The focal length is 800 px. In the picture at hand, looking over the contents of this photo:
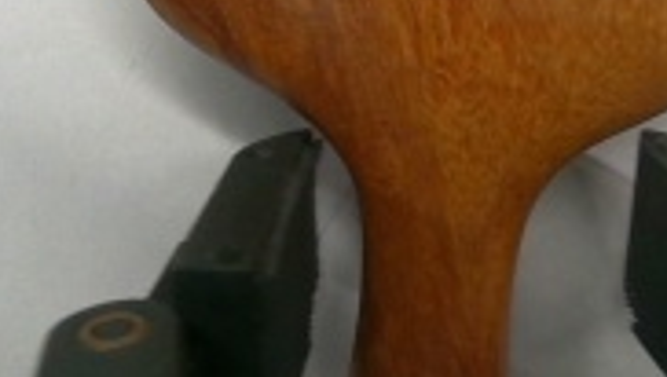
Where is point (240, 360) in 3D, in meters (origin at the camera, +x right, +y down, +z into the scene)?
(-0.008, 0.015, 0.072)

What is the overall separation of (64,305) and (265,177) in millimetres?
49

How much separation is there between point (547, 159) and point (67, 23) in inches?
3.17

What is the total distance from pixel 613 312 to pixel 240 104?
0.204 feet

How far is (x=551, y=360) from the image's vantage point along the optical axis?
4.39 inches

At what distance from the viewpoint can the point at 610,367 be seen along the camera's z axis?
111 millimetres

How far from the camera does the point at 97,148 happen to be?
0.400 feet

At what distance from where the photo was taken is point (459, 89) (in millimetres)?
75

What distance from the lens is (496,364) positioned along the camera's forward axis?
8.0 centimetres

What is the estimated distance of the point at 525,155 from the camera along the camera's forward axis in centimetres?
7.6

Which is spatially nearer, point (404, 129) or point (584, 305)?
point (404, 129)

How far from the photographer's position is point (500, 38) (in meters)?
0.073

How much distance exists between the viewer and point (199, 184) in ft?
0.392

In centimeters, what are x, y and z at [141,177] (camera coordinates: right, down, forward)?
(-2.8, -0.2, 12.1)

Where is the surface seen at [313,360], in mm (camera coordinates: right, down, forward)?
(-2, 24, 112)

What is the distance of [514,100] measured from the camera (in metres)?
0.074

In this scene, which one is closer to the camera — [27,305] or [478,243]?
[478,243]

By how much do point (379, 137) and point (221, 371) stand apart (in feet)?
0.086

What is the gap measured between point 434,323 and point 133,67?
6.7 centimetres

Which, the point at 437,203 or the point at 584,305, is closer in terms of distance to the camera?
the point at 437,203
